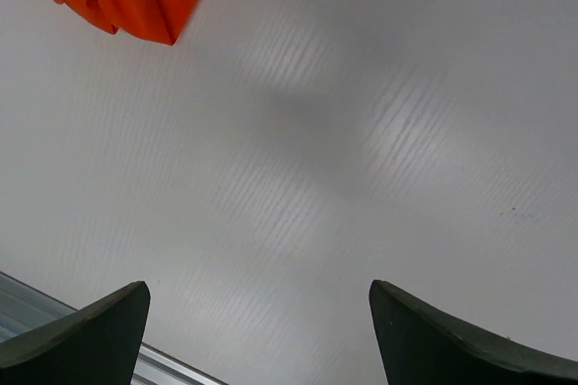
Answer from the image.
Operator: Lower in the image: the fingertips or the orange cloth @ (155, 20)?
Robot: the fingertips
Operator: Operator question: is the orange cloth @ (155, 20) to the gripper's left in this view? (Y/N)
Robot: Y
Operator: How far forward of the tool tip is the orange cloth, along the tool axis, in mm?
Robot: 170 mm
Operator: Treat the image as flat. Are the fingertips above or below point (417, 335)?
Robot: above
